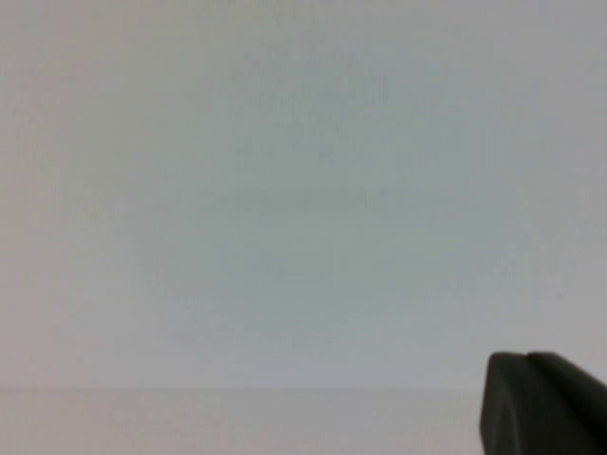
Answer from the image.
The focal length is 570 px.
- What's the depth of the surface at (600,173) in this frame, in cm? Leave out the unit.
= 50.4
- Estimate the camera's range to the surface at (149,321). (Unit: cm) Leave out the unit.
= 58.7
- What's the z-distance of the surface at (165,218) from the camera, in cm? Leave out the unit.
= 54.6
- Give me the direct distance from the surface at (149,321) to the surface at (346,233). (Unit: cm) Leave out the unit.
= 22.2
- Please give distance of the surface at (600,173) from the surface at (165,218). (Unit: cm) Leave out the unit.
= 39.4
